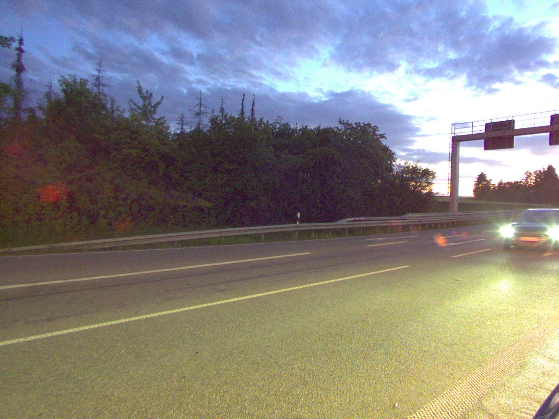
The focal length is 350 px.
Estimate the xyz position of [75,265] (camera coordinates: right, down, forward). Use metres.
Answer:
(-5.22, 1.37, 9.20)

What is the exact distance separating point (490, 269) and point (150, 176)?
1558cm

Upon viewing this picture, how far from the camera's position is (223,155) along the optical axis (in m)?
19.2

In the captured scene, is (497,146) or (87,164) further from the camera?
(497,146)

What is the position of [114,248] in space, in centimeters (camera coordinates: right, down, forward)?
(-605, 138, 1310)

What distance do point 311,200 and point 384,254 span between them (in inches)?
475

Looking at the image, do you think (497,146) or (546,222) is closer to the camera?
(546,222)

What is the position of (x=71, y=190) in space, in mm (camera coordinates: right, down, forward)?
(-9268, -813, 15999)

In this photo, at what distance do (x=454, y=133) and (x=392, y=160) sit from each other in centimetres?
902

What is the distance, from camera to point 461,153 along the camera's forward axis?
30088 mm

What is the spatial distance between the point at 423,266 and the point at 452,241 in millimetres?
7305

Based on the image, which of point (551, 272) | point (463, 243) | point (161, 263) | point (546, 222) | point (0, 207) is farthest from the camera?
point (0, 207)

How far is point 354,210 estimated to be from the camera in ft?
85.7

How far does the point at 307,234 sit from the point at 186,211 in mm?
6613

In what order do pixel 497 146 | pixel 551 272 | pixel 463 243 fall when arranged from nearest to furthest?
pixel 551 272 → pixel 463 243 → pixel 497 146

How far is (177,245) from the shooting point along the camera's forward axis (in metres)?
13.8

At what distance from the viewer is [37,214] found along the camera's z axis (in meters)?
16.2

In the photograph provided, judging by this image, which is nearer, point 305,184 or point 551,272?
point 551,272

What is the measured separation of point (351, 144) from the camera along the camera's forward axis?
79.4 feet

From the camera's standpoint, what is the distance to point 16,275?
7850 millimetres

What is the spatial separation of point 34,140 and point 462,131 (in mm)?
30302

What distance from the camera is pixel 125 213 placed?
16.8 metres

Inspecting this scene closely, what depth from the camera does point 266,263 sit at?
9251 mm
